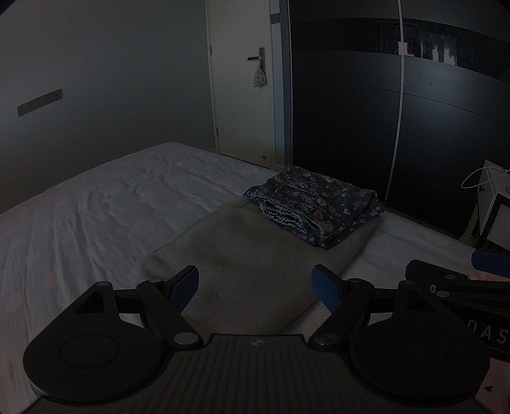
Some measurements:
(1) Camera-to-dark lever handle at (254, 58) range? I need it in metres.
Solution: 1.63 m.
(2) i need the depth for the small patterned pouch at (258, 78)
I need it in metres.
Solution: 1.68 m.
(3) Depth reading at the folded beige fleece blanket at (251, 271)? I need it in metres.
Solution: 0.31 m.
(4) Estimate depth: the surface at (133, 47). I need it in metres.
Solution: 1.48 m.
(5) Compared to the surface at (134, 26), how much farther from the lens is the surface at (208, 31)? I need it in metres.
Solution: 0.48 m.
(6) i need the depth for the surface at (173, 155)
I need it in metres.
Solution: 1.10 m.
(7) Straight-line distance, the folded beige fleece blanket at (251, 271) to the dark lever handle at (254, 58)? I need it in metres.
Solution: 1.87 m.
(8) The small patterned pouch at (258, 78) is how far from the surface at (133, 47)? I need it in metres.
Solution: 1.17 m.
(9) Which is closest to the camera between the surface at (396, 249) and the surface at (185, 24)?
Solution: The surface at (396, 249).
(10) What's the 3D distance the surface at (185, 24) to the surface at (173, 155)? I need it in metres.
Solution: 1.69 m.
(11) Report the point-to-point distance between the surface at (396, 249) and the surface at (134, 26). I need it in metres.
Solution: 2.39 m.
